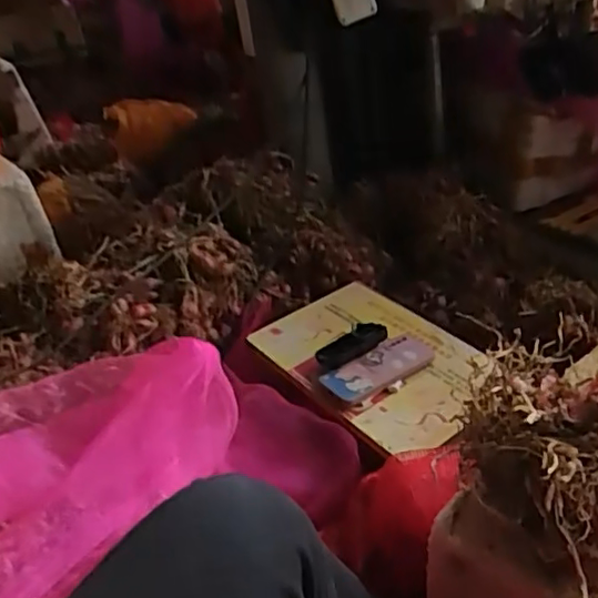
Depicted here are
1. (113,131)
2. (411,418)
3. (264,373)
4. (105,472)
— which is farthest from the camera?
(113,131)

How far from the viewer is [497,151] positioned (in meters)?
1.716

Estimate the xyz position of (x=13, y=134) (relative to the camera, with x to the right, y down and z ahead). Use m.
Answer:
(-0.801, -0.453, 2.174)

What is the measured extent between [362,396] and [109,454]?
502 millimetres

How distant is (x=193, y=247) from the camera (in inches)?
46.89

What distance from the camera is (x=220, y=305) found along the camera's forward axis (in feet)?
3.910

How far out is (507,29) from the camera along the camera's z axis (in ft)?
4.926

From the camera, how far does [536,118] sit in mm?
1608

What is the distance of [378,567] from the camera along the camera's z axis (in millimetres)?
777

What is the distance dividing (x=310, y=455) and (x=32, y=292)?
55.5cm

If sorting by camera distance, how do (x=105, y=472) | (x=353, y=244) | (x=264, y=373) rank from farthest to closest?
(x=353, y=244) > (x=264, y=373) > (x=105, y=472)

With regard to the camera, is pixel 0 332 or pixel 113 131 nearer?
pixel 0 332

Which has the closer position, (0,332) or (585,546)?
(585,546)

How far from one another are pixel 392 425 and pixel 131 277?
552 mm

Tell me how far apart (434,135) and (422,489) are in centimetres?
124.7

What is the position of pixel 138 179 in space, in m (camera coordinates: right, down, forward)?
(-0.433, -0.320, 2.031)

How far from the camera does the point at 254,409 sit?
0.941 m

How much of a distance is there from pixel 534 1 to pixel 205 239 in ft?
3.087

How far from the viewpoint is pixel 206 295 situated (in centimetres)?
118.8

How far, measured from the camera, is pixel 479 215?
4.678 ft

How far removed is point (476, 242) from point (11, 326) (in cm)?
90.5

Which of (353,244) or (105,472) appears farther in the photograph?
(353,244)

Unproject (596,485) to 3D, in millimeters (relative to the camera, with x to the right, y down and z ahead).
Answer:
(232, 144, 469)
